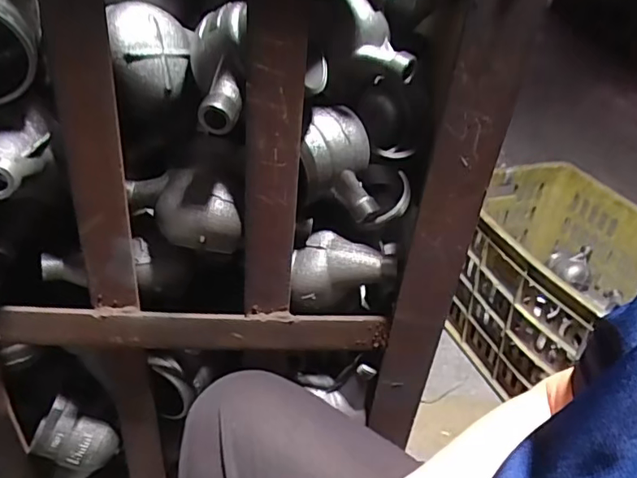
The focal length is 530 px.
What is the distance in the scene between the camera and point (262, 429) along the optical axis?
0.431 m

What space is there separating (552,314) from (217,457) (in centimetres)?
70.6

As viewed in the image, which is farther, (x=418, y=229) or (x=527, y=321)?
(x=527, y=321)

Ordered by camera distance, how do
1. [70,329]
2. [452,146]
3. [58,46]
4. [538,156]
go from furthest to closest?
[538,156] > [70,329] > [452,146] > [58,46]

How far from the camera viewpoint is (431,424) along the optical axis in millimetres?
973

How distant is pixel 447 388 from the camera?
1053 millimetres

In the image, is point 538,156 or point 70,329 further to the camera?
point 538,156

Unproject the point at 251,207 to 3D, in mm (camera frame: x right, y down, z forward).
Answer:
(-52, -25, 420)

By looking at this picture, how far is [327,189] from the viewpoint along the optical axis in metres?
0.455

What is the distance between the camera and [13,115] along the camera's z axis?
37.6cm

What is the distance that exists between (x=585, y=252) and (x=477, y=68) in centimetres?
98.2

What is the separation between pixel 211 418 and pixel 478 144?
0.315 m

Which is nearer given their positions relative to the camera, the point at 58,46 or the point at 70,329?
the point at 58,46

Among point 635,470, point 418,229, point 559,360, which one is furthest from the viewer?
point 559,360

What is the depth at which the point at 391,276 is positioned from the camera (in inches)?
18.45

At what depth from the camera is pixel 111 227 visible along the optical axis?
0.418 meters

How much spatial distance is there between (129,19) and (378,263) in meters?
0.269

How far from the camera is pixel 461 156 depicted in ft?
1.271

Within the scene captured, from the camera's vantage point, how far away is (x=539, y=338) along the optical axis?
35.98 inches

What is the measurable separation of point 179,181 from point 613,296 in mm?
1028

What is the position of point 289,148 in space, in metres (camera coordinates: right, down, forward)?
(-0.021, -0.066, 0.390)

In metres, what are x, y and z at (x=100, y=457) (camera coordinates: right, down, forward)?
(-0.230, 0.231, 0.569)

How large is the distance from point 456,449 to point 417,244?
0.540 feet
